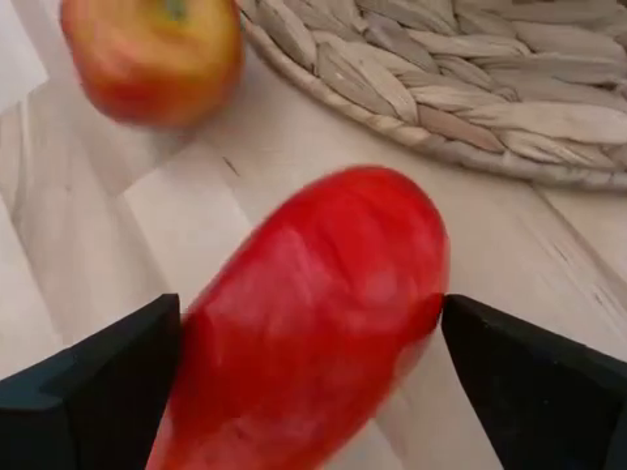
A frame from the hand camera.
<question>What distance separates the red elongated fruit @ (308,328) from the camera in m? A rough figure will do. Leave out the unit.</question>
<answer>0.09</answer>
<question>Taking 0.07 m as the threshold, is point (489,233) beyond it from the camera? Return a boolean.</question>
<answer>true</answer>
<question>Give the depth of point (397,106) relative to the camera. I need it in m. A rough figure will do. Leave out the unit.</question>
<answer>0.16</answer>
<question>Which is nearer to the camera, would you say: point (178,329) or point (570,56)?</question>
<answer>point (178,329)</answer>
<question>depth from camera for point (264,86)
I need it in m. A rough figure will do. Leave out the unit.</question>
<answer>0.18</answer>
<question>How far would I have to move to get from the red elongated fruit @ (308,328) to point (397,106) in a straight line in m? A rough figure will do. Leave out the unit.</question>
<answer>0.10</answer>
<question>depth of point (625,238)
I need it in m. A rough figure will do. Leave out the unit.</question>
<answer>0.15</answer>
